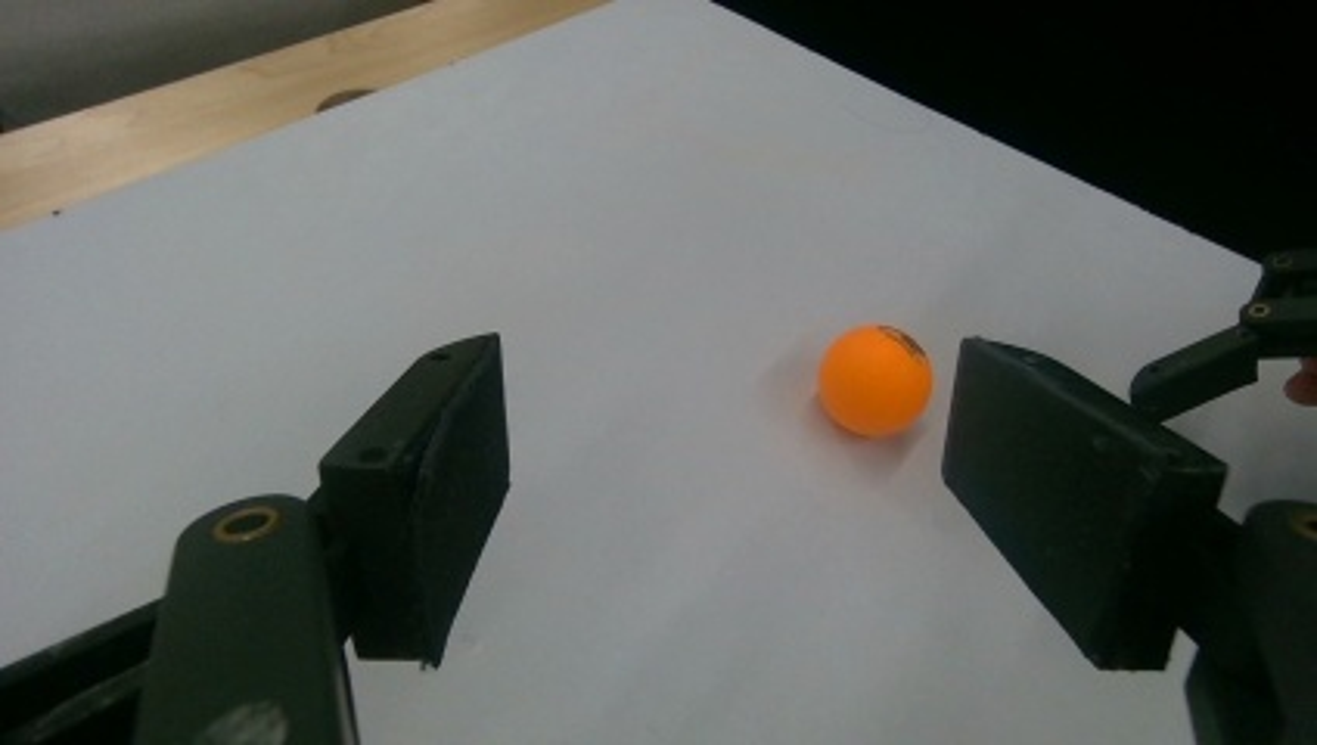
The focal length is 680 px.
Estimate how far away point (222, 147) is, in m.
0.343
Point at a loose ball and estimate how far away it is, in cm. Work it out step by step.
Position in the image: (877, 380)
Edge pixels: (818, 381), (933, 381)
Size in the image = 933 - 818 = 115 px
Actual size ≈ 3.9 cm
Distance = focal length × actual size / size in the image = 680 × 3.9 / 115 = 23.1 cm
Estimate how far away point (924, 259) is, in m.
0.326
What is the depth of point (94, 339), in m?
0.238
